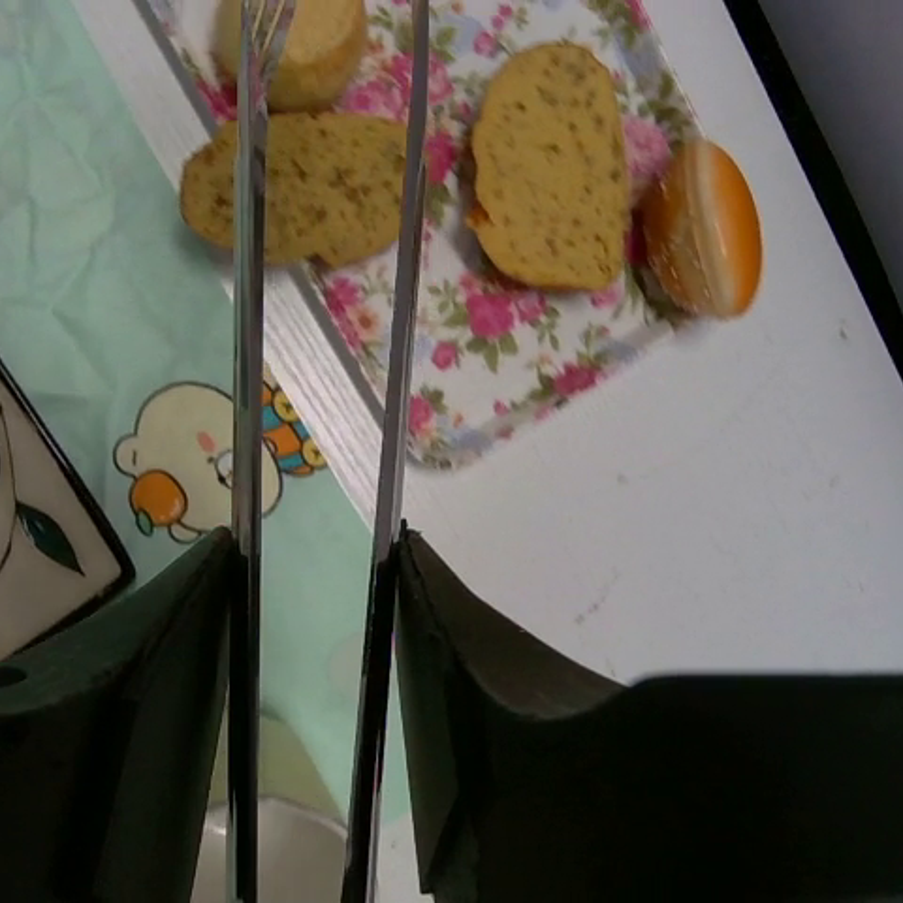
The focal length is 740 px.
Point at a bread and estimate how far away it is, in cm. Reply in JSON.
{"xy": [548, 217], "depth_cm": 33.5}
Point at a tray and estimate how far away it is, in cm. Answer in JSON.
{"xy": [506, 352], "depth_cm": 35.9}
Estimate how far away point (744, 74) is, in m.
0.39
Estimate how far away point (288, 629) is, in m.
0.34
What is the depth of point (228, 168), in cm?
28.2
